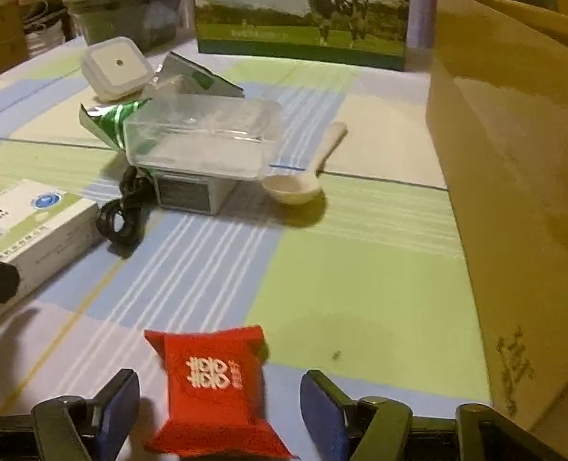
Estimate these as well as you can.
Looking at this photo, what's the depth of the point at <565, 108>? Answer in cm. 12.1 cm
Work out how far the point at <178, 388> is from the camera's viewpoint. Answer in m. 0.122 m
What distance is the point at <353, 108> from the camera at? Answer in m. 0.419 m
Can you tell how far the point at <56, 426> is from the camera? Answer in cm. 7.5 cm
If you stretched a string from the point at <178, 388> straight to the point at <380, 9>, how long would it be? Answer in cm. 50.7 cm
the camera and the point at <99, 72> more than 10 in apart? yes
